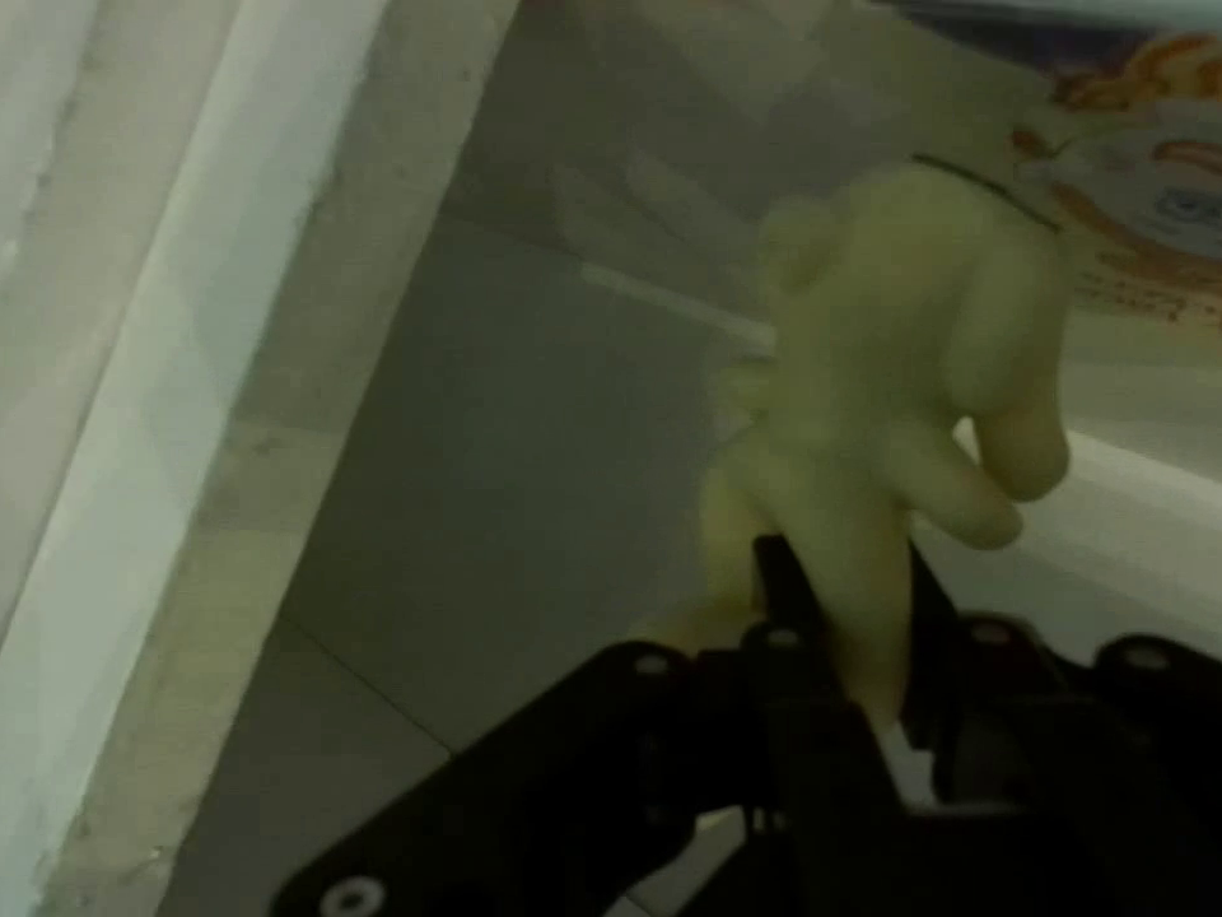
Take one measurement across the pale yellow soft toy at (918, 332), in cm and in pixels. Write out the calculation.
True span ~ 6.7 cm
Opposite edges: (835, 624), (964, 175)
Span in the image = sqrt((964 - 835)**2 + (624 - 175)**2) = 467 px
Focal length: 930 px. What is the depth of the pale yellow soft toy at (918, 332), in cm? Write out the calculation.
Depth = focal length * true span / span in the image = 930 * 6.7 / 467 = 13.3 cm
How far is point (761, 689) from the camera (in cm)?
11.5
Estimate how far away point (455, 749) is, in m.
0.603
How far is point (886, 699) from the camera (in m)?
0.143
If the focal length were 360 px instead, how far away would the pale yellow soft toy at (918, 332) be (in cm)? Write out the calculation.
Depth = focal length * true span / span in the image = 360 * 6.7 / 467 = 5.2 cm
